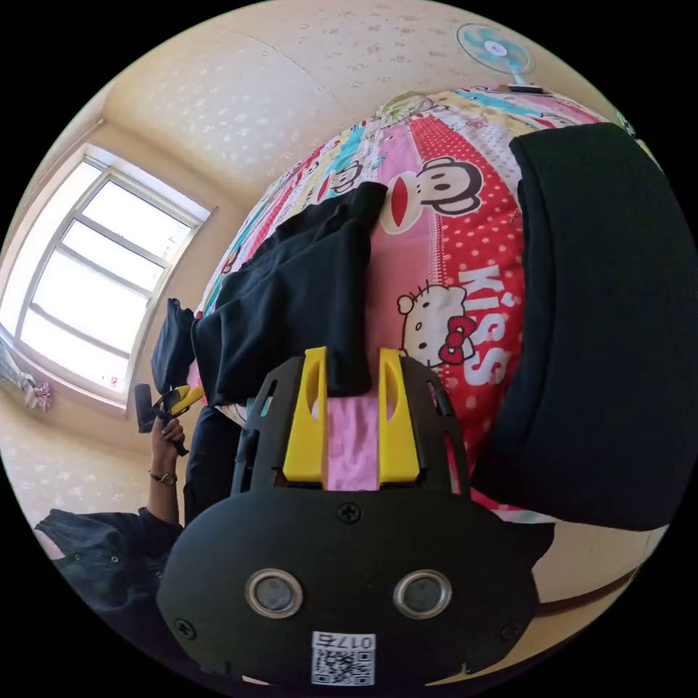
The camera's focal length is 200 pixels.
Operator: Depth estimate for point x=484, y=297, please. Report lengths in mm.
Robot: 145
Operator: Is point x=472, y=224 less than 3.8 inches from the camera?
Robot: no
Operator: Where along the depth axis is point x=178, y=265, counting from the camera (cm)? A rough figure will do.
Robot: 119
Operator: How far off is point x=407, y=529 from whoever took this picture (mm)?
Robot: 40
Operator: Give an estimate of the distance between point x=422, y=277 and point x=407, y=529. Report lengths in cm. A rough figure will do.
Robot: 20
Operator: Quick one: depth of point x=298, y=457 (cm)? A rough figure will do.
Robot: 6
